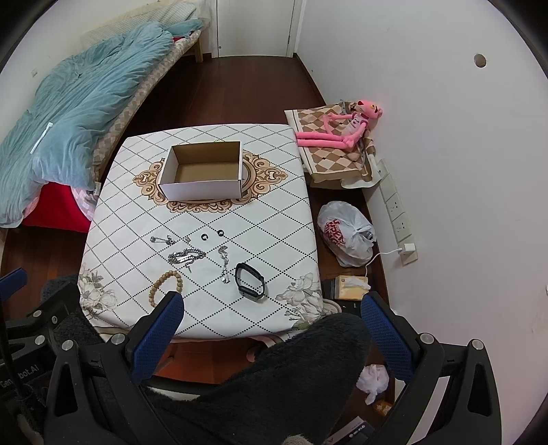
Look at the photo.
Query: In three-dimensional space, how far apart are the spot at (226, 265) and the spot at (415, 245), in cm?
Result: 62.5cm
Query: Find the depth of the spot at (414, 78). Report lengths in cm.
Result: 45.4cm
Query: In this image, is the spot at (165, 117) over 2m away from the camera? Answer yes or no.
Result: No
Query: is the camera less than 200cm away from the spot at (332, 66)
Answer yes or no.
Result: Yes
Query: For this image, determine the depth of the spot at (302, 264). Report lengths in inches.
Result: 16.7in
